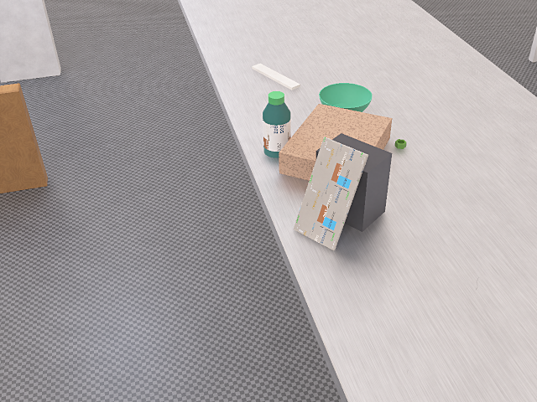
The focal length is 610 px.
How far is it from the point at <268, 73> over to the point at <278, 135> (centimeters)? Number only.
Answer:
35.9
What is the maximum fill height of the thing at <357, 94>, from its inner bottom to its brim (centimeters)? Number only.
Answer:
3.7
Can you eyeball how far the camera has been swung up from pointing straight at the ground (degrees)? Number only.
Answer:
52
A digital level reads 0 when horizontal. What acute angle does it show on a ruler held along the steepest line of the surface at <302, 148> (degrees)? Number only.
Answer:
0
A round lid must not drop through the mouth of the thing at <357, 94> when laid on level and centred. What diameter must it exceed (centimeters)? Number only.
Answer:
10.8
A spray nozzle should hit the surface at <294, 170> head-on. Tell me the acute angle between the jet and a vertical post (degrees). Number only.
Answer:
90
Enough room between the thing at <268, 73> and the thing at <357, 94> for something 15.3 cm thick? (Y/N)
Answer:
N
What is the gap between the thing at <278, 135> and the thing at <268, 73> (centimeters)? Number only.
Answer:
22.9
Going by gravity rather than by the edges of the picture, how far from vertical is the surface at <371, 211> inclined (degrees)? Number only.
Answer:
0
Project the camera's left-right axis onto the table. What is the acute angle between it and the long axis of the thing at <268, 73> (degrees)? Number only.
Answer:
51
